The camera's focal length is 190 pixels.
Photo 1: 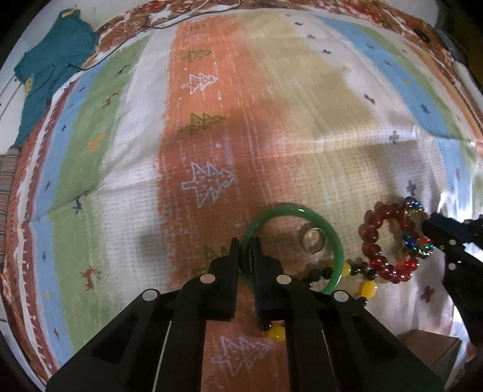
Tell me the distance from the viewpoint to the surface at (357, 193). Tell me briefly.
Roughly 5.3 inches from the viewpoint.
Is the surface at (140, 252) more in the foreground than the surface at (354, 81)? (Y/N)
Y
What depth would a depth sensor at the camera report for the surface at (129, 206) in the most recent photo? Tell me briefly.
5.4 inches from the camera.
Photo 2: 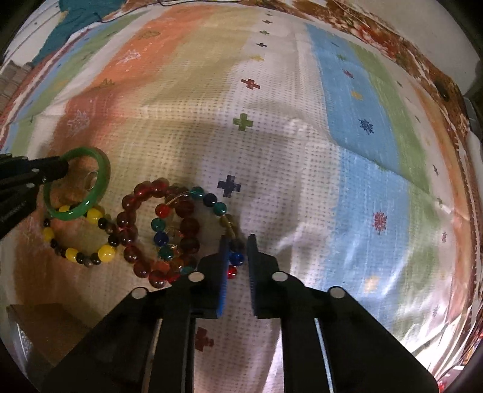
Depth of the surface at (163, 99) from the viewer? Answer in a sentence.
The depth is 5.9 inches.
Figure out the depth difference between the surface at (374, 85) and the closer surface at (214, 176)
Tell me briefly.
3.1 inches behind.
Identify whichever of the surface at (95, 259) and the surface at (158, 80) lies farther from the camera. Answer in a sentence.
It's the surface at (158, 80).
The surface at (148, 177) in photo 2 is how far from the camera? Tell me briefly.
Estimated at 5.2 inches.
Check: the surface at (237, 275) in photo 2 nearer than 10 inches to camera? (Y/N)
Y
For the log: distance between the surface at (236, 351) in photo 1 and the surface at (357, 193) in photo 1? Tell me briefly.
Straight line: 6.1 inches.
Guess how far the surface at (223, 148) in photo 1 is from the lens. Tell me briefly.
5.8 inches from the camera.
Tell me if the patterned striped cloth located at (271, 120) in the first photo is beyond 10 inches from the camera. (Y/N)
N
